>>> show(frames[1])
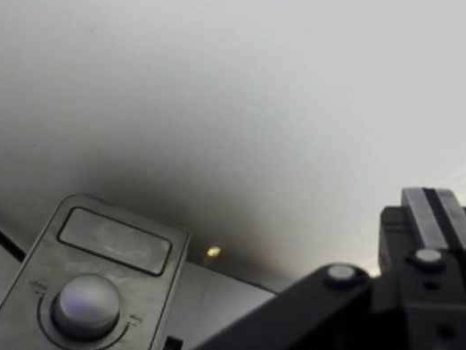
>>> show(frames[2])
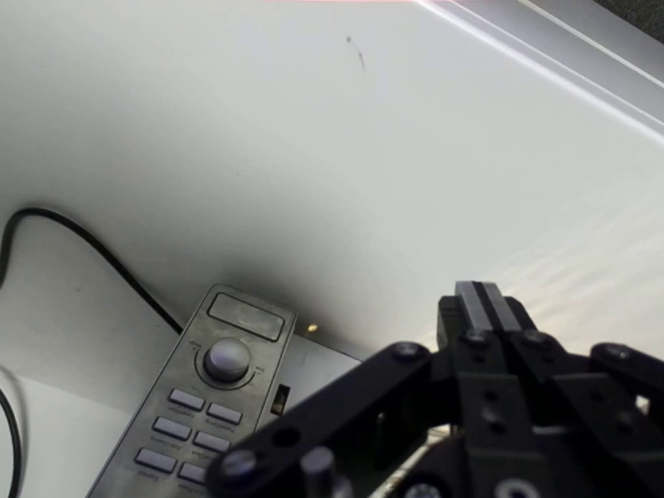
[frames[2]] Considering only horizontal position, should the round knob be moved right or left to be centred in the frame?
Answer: Right
